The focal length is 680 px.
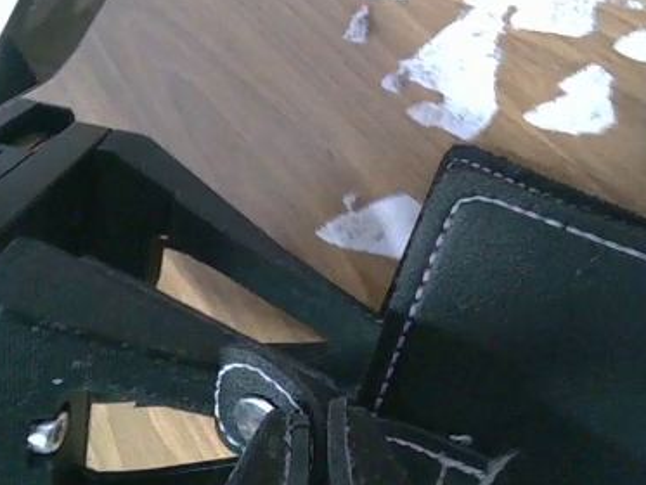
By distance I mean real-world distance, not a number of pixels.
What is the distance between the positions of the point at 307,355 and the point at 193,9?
130 mm

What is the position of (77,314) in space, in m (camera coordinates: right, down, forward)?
(-0.036, 0.010, 0.099)

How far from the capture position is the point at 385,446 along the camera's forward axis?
81 millimetres

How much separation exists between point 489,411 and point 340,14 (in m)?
0.114

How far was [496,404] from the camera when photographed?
0.111 metres

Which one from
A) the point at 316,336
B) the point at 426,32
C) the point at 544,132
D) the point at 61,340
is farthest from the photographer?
the point at 316,336

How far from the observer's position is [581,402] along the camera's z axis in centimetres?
10.8

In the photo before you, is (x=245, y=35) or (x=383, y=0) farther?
(x=245, y=35)

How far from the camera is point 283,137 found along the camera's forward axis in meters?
0.191

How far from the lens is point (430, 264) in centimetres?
11.1

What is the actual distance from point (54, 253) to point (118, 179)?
41 mm

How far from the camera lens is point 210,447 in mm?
204

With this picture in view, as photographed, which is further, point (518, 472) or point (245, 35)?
point (245, 35)

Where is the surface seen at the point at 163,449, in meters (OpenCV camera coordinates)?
(-0.051, 0.066, 0.219)

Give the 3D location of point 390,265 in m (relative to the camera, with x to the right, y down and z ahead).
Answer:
(0.016, 0.006, 0.164)

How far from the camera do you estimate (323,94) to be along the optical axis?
0.597 ft

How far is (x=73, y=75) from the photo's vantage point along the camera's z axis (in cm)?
27.4

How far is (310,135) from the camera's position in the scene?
0.184m

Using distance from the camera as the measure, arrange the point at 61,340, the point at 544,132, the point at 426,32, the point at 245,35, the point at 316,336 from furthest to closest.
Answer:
the point at 245,35 → the point at 316,336 → the point at 426,32 → the point at 544,132 → the point at 61,340

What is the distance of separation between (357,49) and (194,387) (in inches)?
4.11

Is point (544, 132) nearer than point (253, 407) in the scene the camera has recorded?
No
